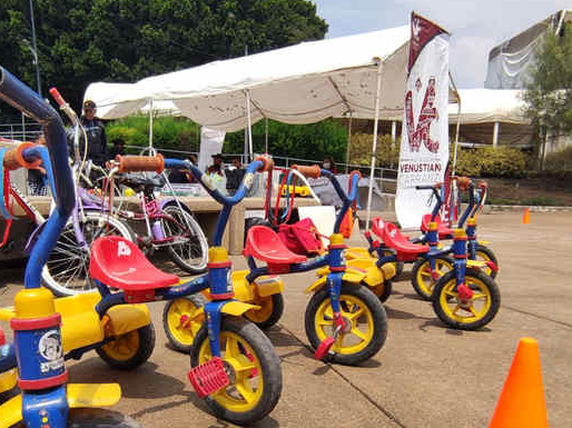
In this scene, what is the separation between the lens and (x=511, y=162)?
86.4 ft

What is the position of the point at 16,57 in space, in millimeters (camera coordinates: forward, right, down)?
(40983, -21914, -12453)

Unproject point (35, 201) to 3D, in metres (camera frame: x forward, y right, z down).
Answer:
(5.80, -2.99, -0.13)

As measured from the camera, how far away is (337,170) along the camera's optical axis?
2290cm

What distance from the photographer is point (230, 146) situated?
84.7 ft

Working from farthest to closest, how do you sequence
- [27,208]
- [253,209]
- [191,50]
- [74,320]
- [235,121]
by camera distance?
[191,50] → [235,121] → [253,209] → [27,208] → [74,320]

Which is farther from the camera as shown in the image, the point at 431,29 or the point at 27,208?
the point at 431,29

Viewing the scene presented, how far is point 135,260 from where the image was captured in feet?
9.69

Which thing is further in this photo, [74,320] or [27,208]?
[27,208]

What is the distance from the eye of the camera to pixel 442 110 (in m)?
8.96

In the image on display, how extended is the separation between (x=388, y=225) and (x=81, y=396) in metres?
4.25

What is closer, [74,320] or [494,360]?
[74,320]

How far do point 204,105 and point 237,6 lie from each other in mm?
32552

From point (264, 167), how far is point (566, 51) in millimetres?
25255

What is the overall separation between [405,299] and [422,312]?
22.9 inches

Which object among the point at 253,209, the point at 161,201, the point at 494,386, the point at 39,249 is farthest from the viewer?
the point at 253,209

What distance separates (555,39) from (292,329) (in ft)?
84.7

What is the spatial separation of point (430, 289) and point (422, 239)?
2.09 feet

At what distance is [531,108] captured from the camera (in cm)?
2539

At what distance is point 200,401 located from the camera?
272 centimetres

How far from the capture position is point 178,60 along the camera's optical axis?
144 feet

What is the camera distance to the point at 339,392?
2965 millimetres

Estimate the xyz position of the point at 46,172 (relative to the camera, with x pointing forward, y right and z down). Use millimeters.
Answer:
(1660, -810, -134)
